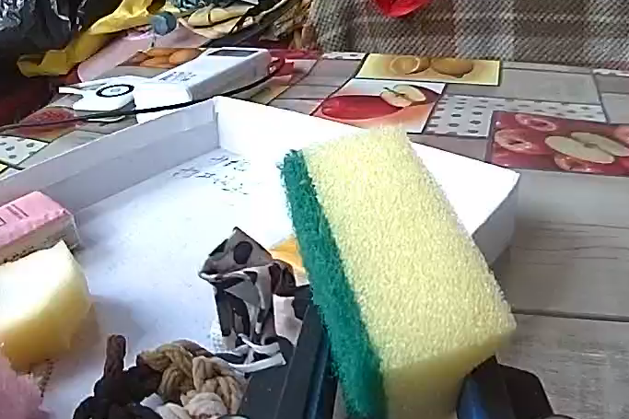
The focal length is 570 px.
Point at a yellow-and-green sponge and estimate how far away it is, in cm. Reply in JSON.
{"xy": [399, 281], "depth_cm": 9.5}
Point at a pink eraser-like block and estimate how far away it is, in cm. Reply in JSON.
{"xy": [12, 221], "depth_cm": 26.2}
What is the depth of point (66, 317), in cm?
21.3
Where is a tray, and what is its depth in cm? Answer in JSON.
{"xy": [251, 120], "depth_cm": 39.3}
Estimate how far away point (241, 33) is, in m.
0.865
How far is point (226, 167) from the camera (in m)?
0.392
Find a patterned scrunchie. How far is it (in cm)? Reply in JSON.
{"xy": [247, 281], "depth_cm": 19.5}
